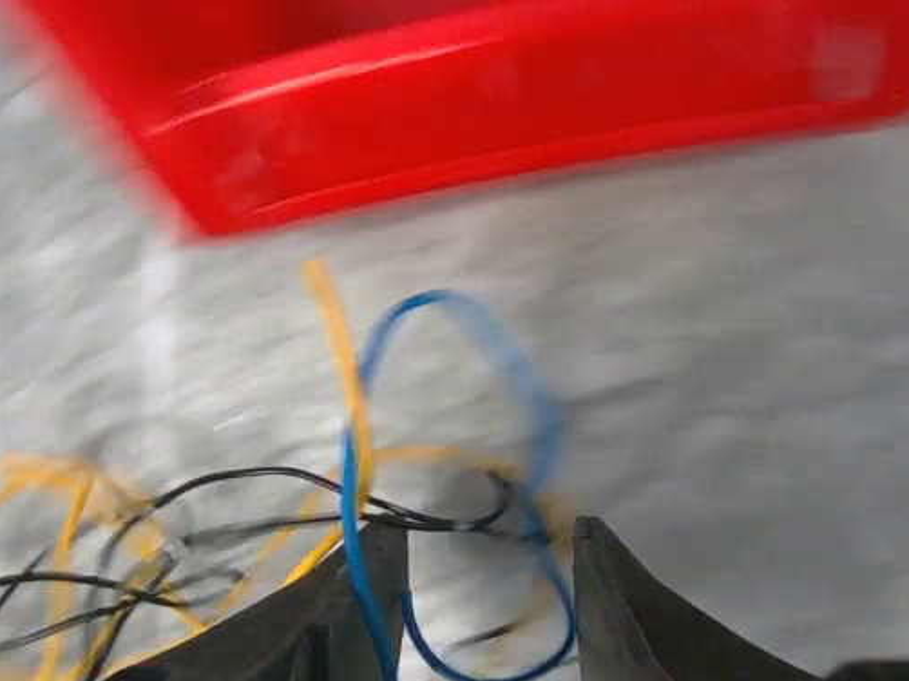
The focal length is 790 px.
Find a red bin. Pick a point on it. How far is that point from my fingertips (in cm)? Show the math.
Where the fingertips would meet: pixel (487, 530), depth ≈ 14.9 cm
Red bin: pixel (297, 109), depth ≈ 10.9 cm
Forward = object depth − fingertip depth = 10.9 − 14.9 = -4.0 cm
Right of the fingertips ≈ -2.5 cm
Down from the fingertips ≈ -6.4 cm
Distance = √(forward² + right² + down²) = √((-4.0)² + (-2.5)² + (-6.4)²) = 8.0 cm
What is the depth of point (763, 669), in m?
0.076
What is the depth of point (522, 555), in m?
0.164
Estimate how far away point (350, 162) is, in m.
0.118
